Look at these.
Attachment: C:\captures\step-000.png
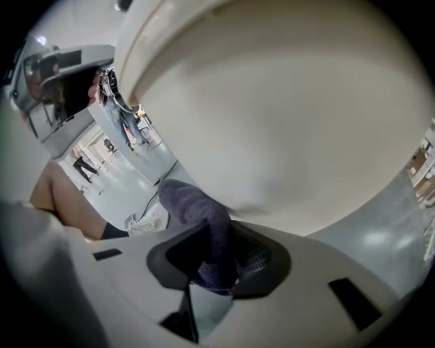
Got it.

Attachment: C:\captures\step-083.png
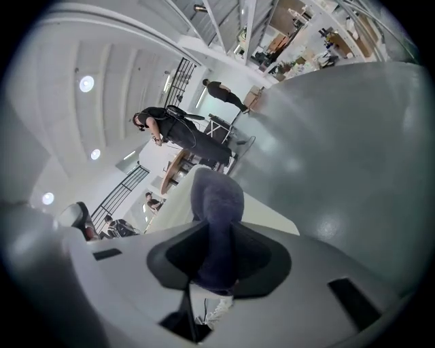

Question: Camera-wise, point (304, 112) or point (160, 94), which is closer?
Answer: Point (304, 112) is closer to the camera.

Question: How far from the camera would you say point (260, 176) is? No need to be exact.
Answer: Maybe 70 cm.

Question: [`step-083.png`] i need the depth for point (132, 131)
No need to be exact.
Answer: Depth: 570 cm.

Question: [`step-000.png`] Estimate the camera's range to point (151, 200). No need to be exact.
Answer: 51 cm.

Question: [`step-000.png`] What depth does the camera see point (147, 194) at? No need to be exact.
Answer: 56 cm from the camera.

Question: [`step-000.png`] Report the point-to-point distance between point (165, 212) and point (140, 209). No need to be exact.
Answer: Close to 26 cm.

